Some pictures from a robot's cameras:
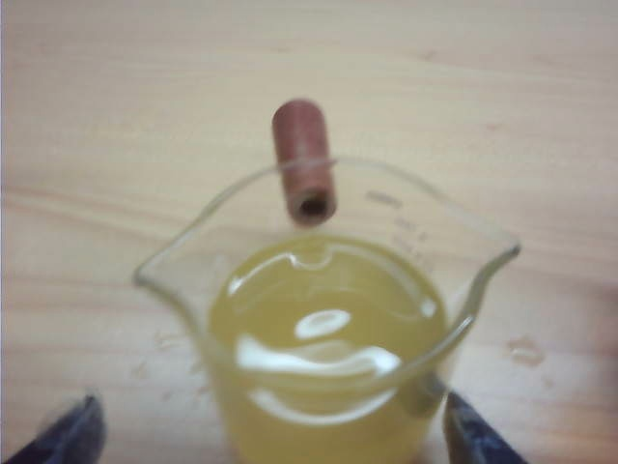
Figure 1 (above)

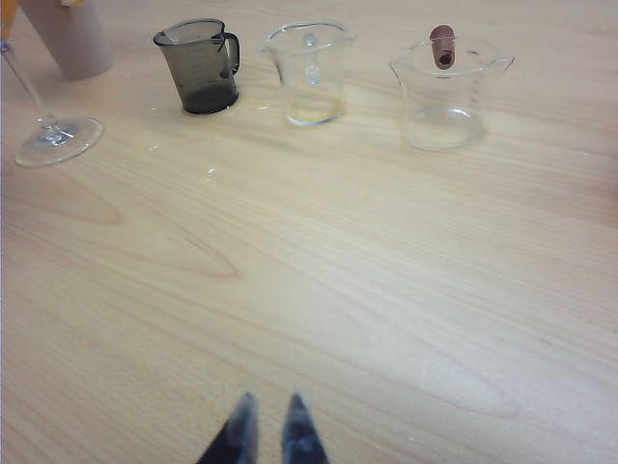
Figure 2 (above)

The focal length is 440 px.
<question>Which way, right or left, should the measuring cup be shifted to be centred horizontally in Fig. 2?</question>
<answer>right</answer>
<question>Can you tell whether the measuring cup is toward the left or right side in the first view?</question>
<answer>right</answer>
